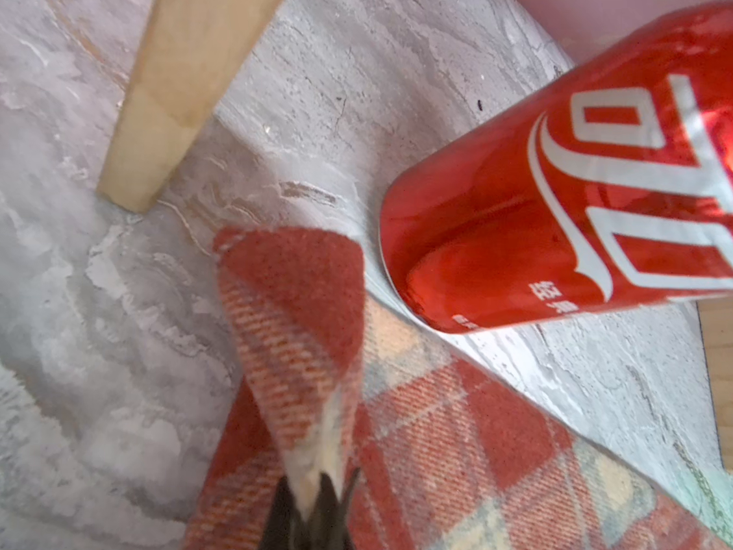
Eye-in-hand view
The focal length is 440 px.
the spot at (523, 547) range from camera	19 cm.
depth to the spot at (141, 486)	11 cm.
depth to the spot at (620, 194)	11 cm.
